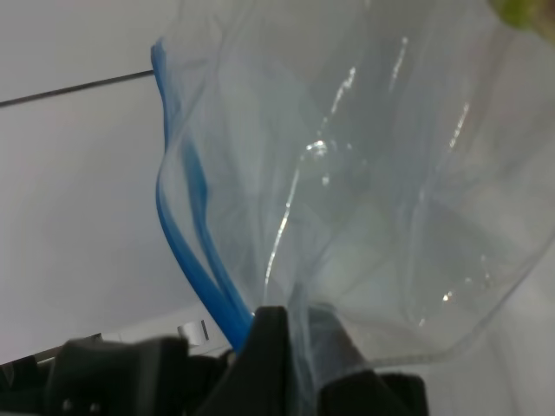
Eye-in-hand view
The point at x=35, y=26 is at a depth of 25.0 in.
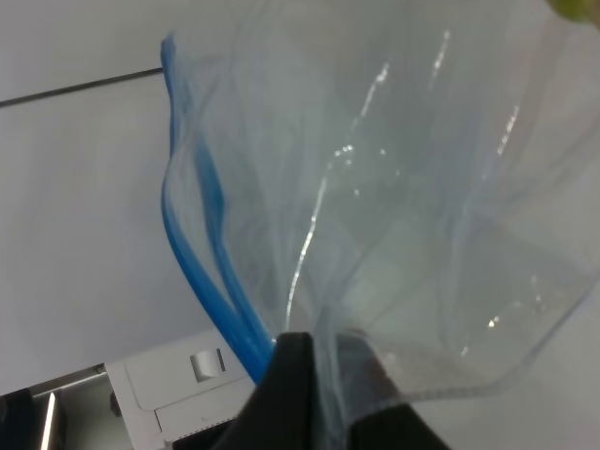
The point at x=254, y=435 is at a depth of 3.2 in.
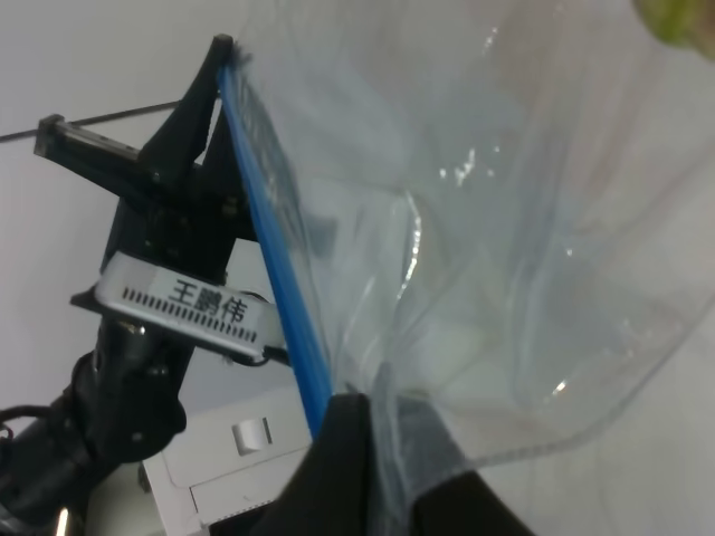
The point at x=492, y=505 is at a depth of 3.4 in.
